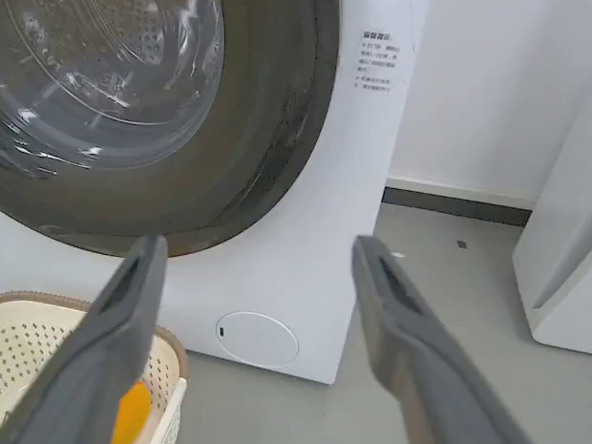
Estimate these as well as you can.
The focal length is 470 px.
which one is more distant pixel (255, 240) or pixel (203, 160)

pixel (255, 240)

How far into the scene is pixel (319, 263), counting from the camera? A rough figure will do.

52cm

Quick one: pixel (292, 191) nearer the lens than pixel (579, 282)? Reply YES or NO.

YES

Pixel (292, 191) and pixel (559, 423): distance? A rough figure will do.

52cm

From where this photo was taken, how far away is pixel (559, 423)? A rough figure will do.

68cm

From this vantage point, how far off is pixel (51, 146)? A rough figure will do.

50cm

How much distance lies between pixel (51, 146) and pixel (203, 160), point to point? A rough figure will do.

20cm

